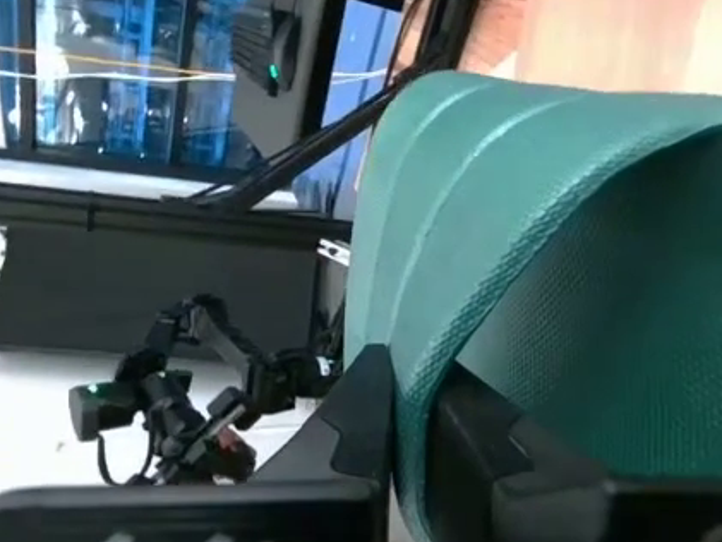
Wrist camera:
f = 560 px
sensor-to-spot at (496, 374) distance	0.5 feet
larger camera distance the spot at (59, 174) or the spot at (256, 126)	the spot at (59, 174)
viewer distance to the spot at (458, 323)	0.3 feet
